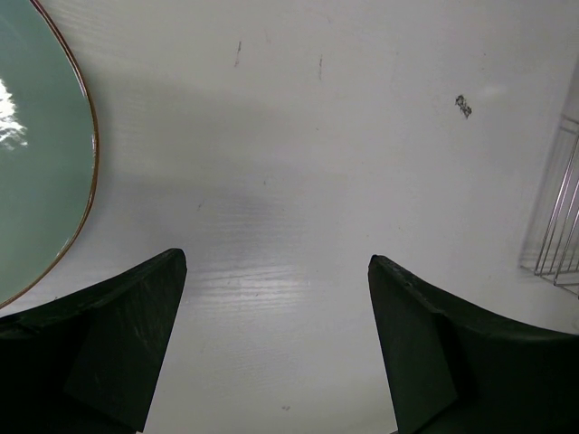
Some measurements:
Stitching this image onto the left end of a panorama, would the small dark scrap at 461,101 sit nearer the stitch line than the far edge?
Yes

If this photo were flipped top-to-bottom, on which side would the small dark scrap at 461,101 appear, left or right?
Right

